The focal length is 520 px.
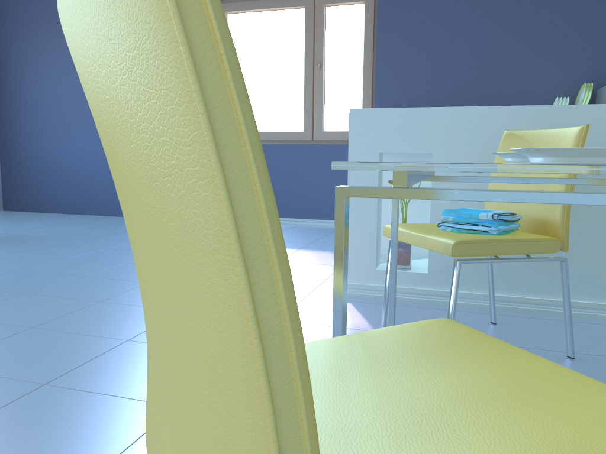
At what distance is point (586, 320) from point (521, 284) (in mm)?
260

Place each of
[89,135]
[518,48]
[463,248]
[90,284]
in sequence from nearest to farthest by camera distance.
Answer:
[463,248] < [90,284] < [518,48] < [89,135]

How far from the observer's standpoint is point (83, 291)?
7.61 ft

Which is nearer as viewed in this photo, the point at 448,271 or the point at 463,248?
the point at 463,248

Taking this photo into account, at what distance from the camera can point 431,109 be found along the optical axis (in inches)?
81.8

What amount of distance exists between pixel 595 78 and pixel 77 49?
4.29 m

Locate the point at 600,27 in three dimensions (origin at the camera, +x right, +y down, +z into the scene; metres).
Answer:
(2.14, -1.43, 3.77)

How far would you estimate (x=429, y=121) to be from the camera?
2.09m

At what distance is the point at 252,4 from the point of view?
4.56m

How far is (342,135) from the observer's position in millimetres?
4459

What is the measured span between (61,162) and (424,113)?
4345mm

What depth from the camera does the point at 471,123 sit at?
204 cm

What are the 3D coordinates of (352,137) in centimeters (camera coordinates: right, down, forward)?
(21, -37, 219)

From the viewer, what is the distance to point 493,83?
4022 mm

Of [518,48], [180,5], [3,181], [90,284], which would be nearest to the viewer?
[180,5]

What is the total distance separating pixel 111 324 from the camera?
1.87 m

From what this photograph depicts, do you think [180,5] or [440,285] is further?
[440,285]

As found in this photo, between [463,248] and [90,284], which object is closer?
[463,248]

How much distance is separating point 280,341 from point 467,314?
196 centimetres

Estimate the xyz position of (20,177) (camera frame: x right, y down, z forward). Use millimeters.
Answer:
(-2951, -516, 5481)

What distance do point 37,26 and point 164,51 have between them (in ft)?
19.5

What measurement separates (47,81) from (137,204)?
5.70 meters

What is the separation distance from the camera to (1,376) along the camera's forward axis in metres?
1.42
